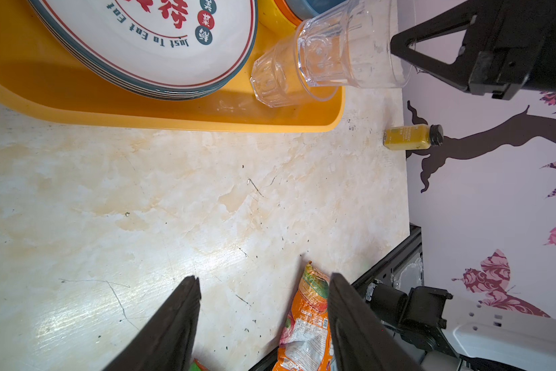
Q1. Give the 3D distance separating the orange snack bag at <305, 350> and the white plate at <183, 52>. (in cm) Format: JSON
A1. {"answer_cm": 40.2}

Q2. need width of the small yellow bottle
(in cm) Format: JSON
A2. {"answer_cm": 5.1}

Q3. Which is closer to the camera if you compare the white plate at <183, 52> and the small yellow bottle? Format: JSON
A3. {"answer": "white plate"}

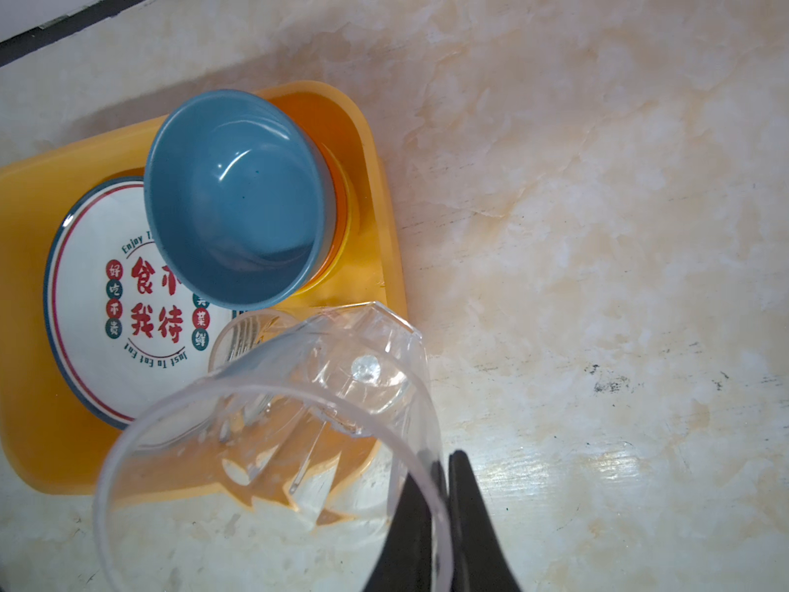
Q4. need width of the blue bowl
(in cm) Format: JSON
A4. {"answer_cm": 11.9}

